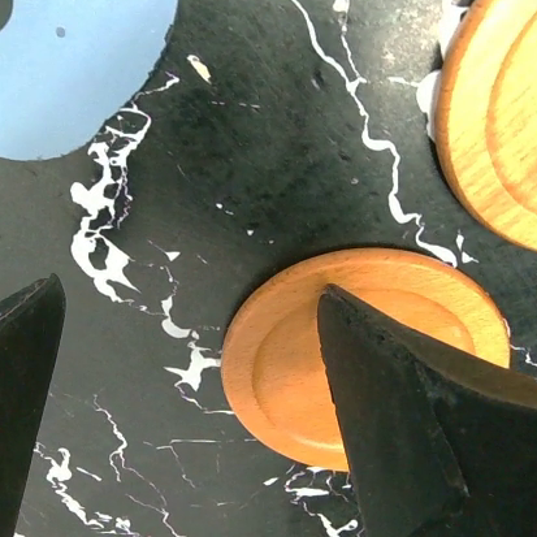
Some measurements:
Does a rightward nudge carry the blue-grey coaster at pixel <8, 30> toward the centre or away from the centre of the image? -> toward the centre
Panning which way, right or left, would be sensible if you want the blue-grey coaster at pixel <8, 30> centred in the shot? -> left
